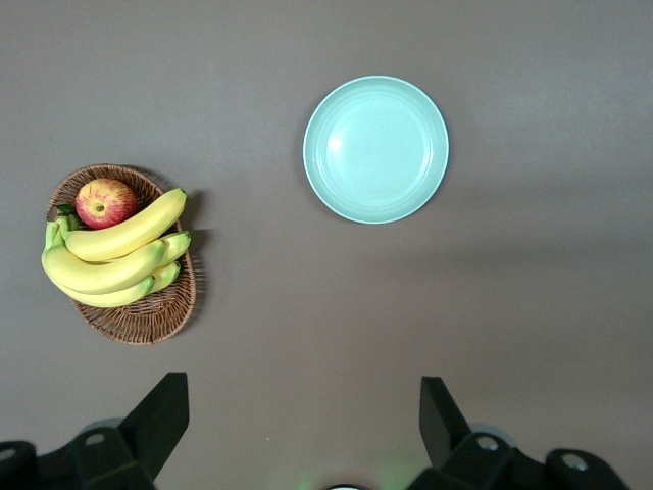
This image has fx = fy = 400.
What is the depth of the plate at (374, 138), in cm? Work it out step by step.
Real size ~ 19.8 cm
Opposite edges: (375, 76), (375, 223)
Apparent size = 223 - 76 = 147 px
Distance = focal length * real size / apparent size = 400 * 19.8 / 147 = 53.9 cm
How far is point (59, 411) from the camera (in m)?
0.694
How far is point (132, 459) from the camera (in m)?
0.094
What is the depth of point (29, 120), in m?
0.580
